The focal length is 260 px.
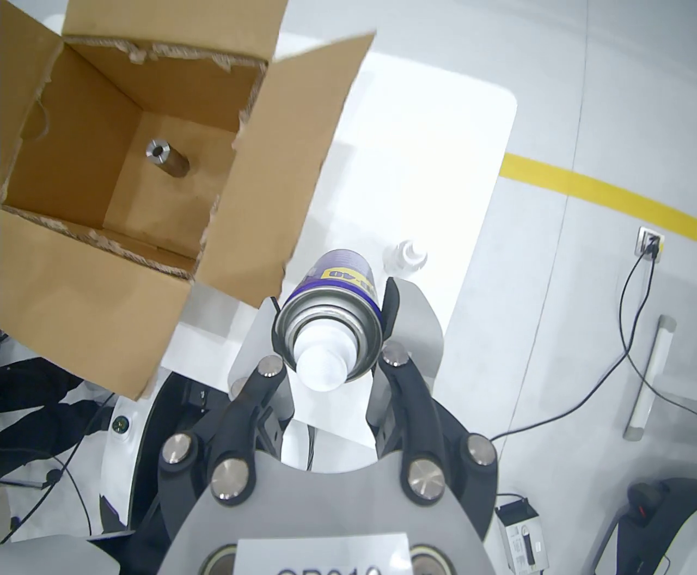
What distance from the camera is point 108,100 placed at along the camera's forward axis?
1.223 feet

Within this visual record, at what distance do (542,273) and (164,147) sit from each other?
1096mm

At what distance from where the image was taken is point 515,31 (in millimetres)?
1031

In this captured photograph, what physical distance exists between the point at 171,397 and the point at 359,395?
2.076ft

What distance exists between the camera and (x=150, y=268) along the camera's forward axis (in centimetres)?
25.8

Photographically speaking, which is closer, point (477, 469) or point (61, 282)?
point (477, 469)

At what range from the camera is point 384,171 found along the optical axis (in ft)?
1.33

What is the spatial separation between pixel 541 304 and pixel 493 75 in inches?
37.19

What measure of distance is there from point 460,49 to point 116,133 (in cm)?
131.8

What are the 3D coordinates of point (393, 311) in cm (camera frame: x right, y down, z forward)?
(2.1, 1.1, 10.4)

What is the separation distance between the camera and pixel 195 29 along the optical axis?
0.26 metres

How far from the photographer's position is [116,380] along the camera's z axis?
0.24 metres

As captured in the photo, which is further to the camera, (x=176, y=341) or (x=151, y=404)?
(x=151, y=404)

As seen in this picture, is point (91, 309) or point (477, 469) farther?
point (91, 309)

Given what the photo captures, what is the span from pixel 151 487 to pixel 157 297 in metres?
0.77

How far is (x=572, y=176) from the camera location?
3.003ft

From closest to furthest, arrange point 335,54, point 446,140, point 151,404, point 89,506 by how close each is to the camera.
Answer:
point 335,54
point 446,140
point 151,404
point 89,506

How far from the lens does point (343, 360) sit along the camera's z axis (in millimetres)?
90

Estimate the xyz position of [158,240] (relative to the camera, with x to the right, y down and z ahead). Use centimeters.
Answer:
(-29.6, -7.2, 42.1)

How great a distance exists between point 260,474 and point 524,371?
1051 mm

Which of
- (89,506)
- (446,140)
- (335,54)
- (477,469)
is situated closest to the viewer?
(477,469)

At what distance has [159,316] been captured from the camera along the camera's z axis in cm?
25.3

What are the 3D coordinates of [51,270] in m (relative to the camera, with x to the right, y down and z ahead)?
(-0.301, -0.016, 0.257)
